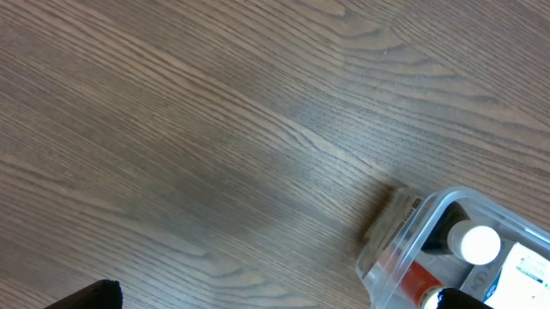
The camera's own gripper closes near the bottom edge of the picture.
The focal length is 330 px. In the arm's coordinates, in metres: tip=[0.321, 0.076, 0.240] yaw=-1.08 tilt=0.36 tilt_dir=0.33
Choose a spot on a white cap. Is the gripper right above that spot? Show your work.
White cap: pixel (473, 238)
Where the gripper would land: (262, 191)
Offset right in the image ~ 0.151 m
Offset up in the image ~ -0.019 m
Image right, in the arm's axes = (cos(yaw), sin(yaw)) = (cos(-1.08), sin(-1.08)) = (0.471, -0.882)
Image up, in the arm's axes = (-sin(yaw), cos(yaw)) = (0.882, 0.471)
Move = offset right * image right + offset up * image up = 0.151 * (0.471, -0.882) + (-0.019) * (0.882, 0.471) = (0.054, -0.142) m
Target = tip + move = (0.321, 0.076) + (0.054, -0.142) = (0.375, -0.066) m
Length of the move = sqrt(0.054**2 + (-0.142)**2) = 0.152 m
Lined up (within 0.02 m)? 0.152 >= 0.02, so no
